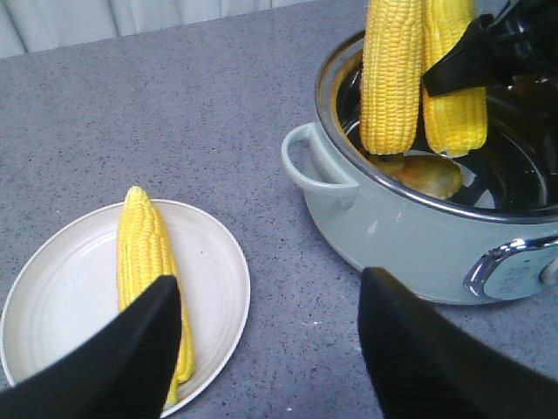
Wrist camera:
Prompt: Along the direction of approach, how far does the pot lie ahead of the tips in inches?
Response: About 5.8in

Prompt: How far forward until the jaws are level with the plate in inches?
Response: About 8.5in

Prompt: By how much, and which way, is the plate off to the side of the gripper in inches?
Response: Left: 6.9in

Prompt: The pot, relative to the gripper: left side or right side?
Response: Right

